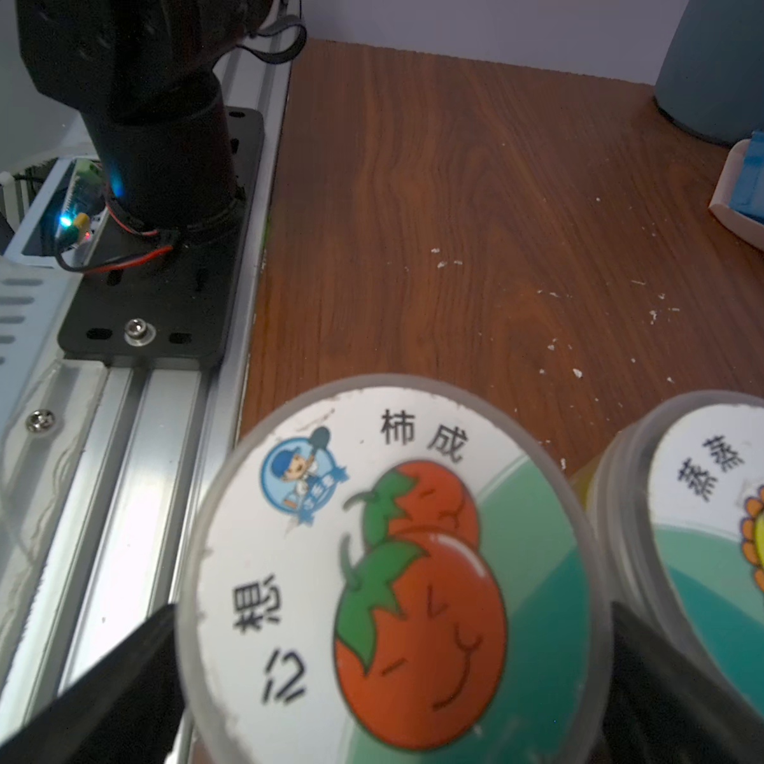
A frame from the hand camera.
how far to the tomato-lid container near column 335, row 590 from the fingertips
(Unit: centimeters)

3.3cm

